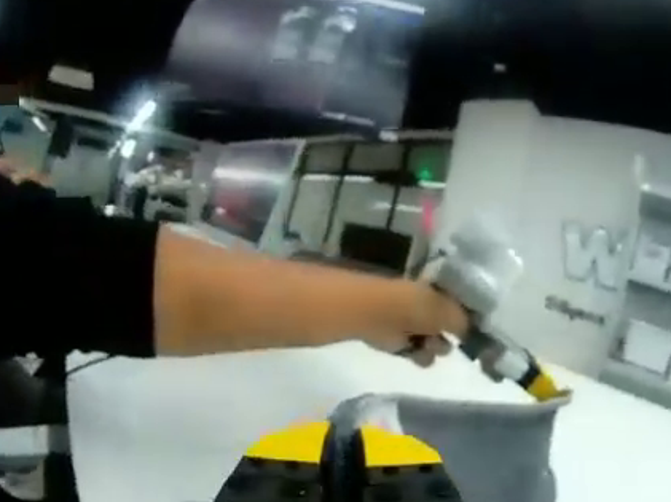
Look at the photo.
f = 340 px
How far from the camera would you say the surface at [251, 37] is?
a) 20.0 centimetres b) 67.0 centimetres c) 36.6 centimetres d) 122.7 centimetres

b

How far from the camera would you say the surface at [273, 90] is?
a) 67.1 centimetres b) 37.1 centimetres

a

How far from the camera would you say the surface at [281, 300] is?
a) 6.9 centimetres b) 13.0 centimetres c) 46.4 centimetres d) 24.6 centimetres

d

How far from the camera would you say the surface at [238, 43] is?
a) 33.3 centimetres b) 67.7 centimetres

b

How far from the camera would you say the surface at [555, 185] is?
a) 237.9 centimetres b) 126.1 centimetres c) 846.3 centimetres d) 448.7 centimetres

a

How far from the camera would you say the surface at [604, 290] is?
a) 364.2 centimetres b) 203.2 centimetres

b

